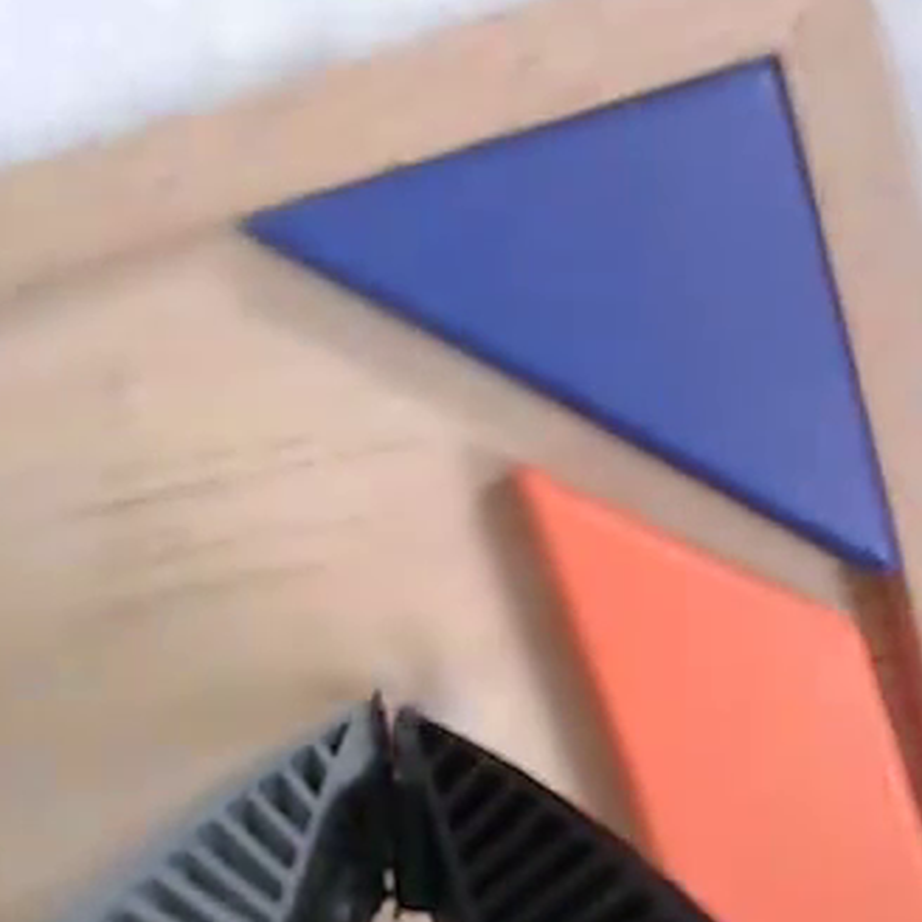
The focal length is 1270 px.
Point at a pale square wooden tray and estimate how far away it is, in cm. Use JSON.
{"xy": [265, 167], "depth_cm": 11.1}
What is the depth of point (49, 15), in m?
0.118
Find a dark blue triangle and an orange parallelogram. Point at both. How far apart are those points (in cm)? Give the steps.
Dark blue triangle: pixel (645, 285), depth: about 11.3 cm
Orange parallelogram: pixel (760, 791), depth: about 12.0 cm
Difference in the image plane: about 4.8 cm
Depth difference = 12.0 - 11.3 = 0.7 cm
Total distance = sqrt(difference in the image plane^2 + depth difference^2) = sqrt(4.8^2 + 0.7^2) = 4.9 cm
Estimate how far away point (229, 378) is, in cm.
11.9
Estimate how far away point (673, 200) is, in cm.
11.2
